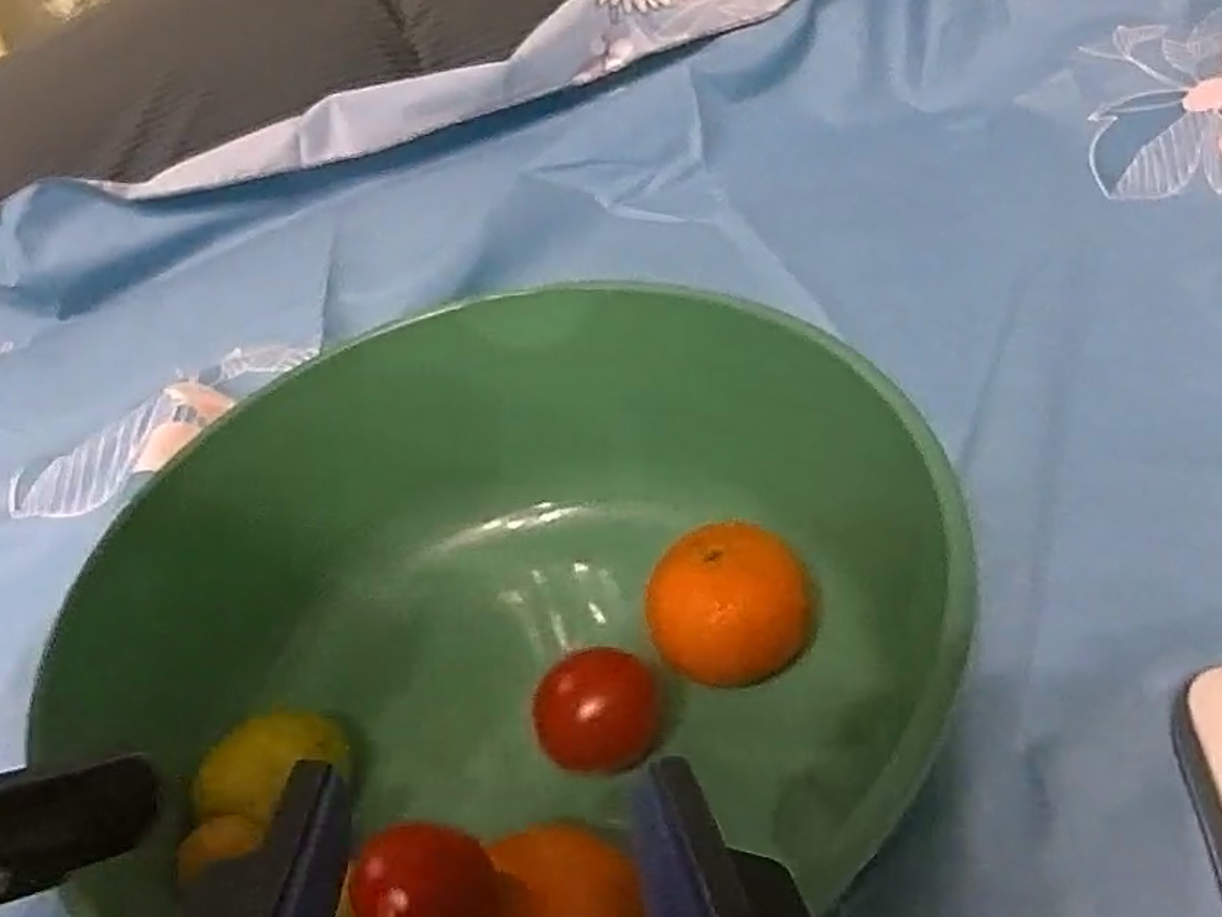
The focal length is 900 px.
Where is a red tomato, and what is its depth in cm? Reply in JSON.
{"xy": [595, 698], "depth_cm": 20.3}
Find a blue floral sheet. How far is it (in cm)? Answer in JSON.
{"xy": [985, 117], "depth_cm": 43.5}
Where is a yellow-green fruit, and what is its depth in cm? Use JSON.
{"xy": [255, 758], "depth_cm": 21.4}
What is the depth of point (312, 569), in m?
0.267
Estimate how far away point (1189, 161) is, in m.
0.339
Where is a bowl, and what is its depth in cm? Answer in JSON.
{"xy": [449, 506], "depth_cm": 27.4}
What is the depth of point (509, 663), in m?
0.250
